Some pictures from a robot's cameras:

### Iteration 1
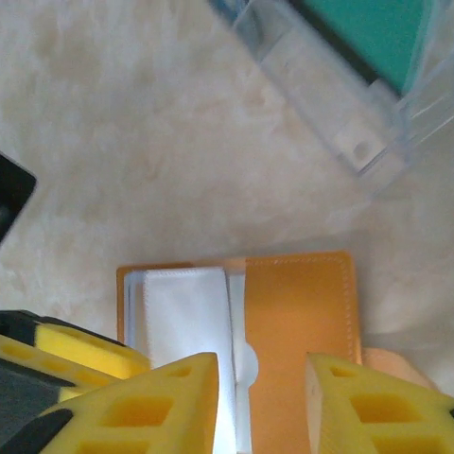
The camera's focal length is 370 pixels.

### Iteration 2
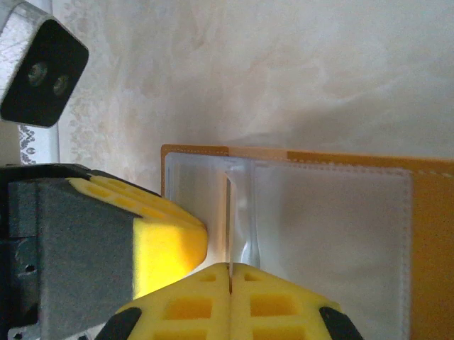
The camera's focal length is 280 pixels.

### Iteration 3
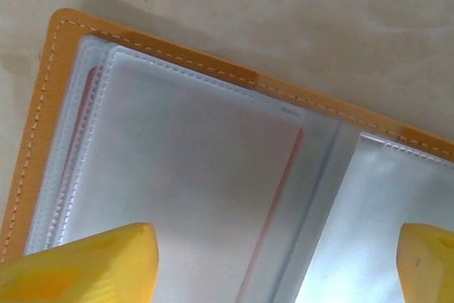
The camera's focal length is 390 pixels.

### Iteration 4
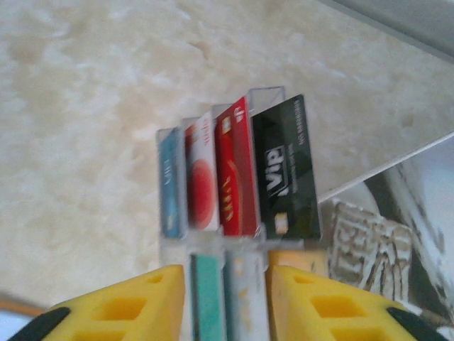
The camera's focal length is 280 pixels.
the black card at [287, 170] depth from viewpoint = 0.167 m
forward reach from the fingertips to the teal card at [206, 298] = 0.067 m
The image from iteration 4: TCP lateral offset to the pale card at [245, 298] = 0.011 m right
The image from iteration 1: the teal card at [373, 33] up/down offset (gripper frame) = 0.078 m up
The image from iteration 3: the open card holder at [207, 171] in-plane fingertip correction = 0.019 m left, 0.006 m up
